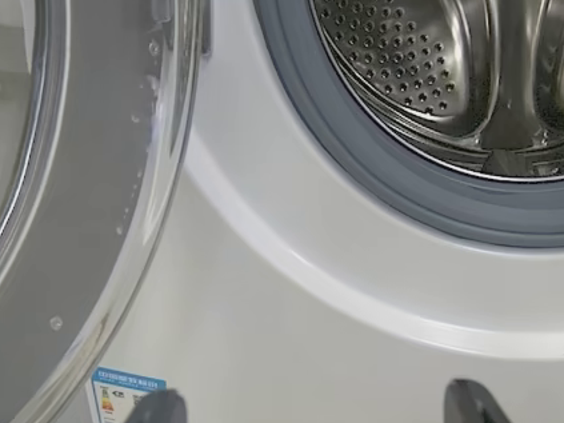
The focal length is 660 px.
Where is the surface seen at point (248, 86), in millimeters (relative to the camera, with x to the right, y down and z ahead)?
(-19, -70, 390)

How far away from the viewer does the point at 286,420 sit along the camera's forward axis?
0.499 meters

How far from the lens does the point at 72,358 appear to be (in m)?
0.223

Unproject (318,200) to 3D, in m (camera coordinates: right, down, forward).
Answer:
(0.023, -0.005, 0.415)

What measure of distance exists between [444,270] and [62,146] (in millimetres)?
255

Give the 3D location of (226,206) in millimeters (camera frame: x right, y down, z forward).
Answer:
(-35, -2, 417)

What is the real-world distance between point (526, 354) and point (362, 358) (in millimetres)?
111

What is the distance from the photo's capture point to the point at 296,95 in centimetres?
38.9

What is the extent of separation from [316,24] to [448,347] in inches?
8.76

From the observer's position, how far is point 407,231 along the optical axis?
413mm

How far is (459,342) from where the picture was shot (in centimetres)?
43.2

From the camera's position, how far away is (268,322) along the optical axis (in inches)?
17.75

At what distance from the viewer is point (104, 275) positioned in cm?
23.4

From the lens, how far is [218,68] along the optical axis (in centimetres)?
38.9

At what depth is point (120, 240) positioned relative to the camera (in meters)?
0.236
